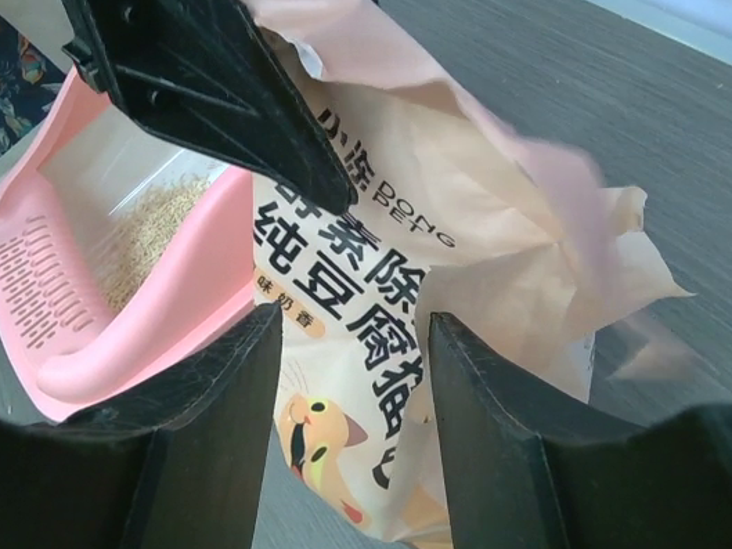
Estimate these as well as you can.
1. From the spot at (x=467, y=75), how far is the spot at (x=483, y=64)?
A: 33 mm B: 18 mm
B: 18 mm
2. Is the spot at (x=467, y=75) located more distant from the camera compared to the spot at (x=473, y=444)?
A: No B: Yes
B: Yes
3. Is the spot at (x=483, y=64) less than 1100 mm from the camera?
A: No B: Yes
B: Yes
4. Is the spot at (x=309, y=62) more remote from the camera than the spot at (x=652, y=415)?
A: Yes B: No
B: No
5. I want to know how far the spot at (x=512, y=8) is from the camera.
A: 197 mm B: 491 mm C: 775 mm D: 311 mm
B: 491 mm
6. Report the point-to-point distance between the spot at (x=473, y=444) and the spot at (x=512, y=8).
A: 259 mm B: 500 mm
B: 500 mm
